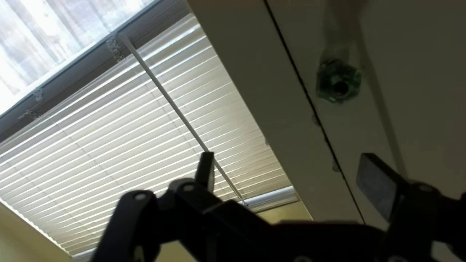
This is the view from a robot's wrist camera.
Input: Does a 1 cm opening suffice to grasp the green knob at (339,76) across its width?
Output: nope
